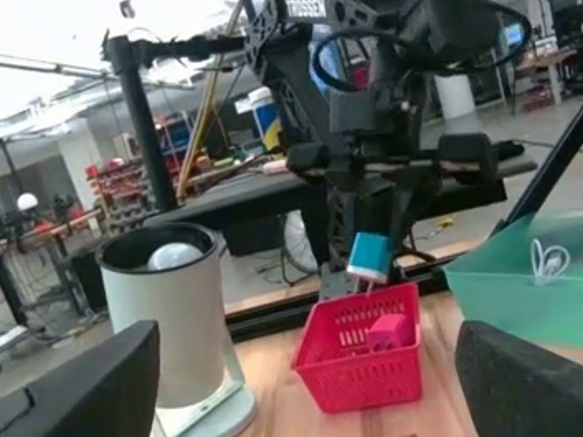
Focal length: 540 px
The depth at the spot at pixel (x=7, y=253) is 4.015m.
Between the spot at pixel (x=352, y=352) and the spot at pixel (x=509, y=160), the one closer to the camera is the spot at pixel (x=352, y=352).
Seen from the camera, the spot at pixel (x=296, y=408) lies at a depth of 0.494m.
The camera sees the spot at pixel (x=562, y=286) at a depth of 0.449m.
